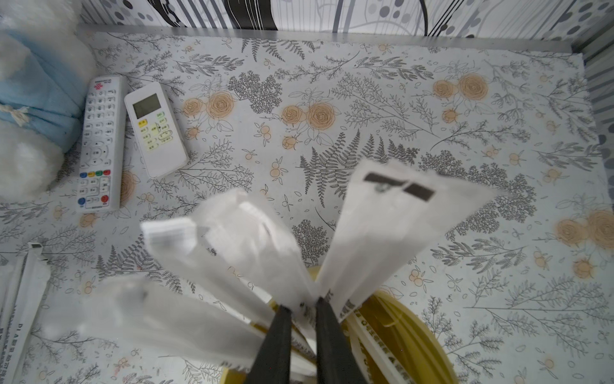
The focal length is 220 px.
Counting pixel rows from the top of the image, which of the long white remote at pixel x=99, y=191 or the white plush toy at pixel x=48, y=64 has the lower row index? the white plush toy
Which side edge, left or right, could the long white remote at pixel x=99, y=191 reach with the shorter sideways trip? left
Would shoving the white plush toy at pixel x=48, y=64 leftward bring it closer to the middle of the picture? no
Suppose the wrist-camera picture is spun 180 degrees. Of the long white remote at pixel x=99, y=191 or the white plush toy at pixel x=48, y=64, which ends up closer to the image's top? the long white remote
